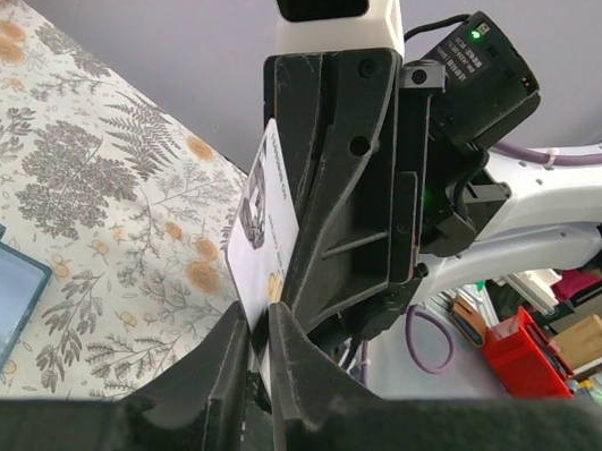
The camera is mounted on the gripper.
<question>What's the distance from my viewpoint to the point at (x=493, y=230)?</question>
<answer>Its depth is about 37.8 centimeters.</answer>
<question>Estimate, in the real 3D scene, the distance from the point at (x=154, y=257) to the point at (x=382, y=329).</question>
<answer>Roughly 21.6 centimeters in a straight line.</answer>
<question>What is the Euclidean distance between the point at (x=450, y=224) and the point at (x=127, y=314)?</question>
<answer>My estimate is 24.8 centimeters.</answer>
